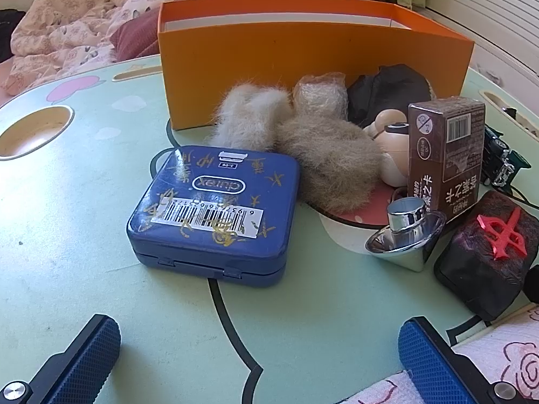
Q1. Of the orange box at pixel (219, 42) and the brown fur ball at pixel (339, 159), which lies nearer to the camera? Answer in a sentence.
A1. I'd say the brown fur ball.

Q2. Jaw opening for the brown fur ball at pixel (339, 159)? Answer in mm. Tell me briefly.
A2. Looks like 47 mm.

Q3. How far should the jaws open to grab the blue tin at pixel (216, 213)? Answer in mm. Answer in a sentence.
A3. I'd say 67 mm.

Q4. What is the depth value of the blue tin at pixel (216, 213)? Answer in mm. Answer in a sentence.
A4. That's 138 mm.

